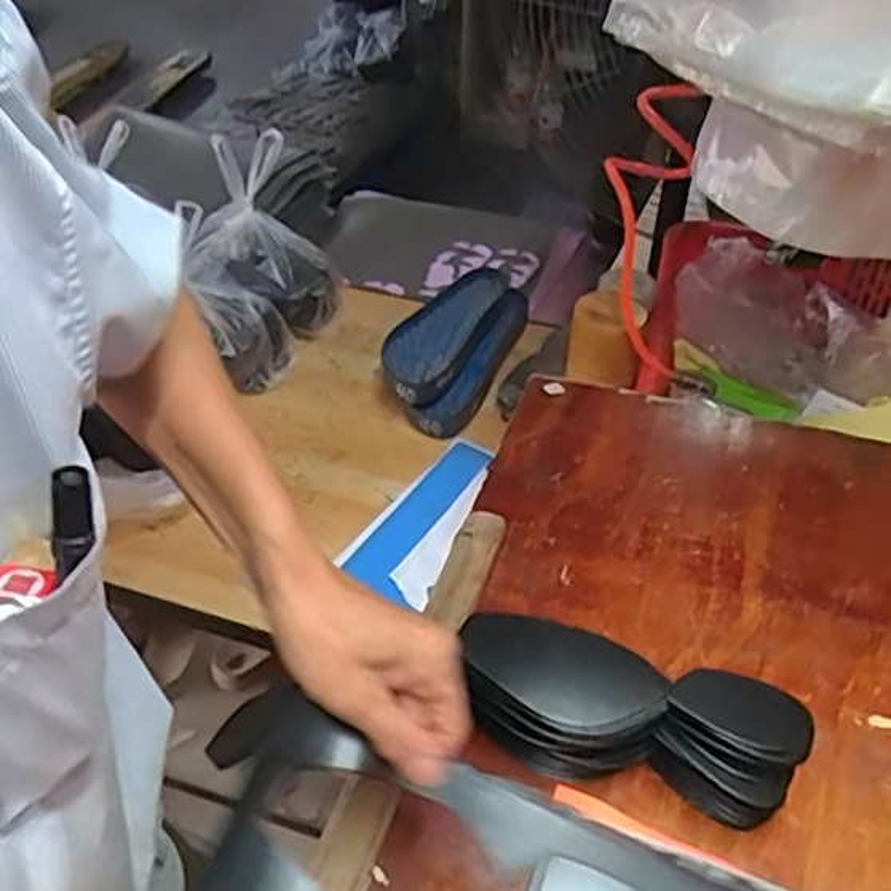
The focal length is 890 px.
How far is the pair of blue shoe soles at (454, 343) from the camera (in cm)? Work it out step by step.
Opposite edges: (522, 292), (405, 415)
Physical size: about 22.9 cm
Size in the image = sqrt((522 - 405)^2 + (415 - 292)^2) = 170 px
Depth = focal length * physical size / size in the image = 890 * 22.9 / 170 = 119.9 cm
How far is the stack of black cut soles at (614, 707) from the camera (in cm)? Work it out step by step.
Opposite edges: (462, 658), (807, 759)
Physical size: about 22.1 cm
Size in the image = sqrt((807 - 462)^2 + (759 - 658)^2) = 359 px
Depth = focal length * physical size / size in the image = 890 * 22.1 / 359 = 54.8 cm
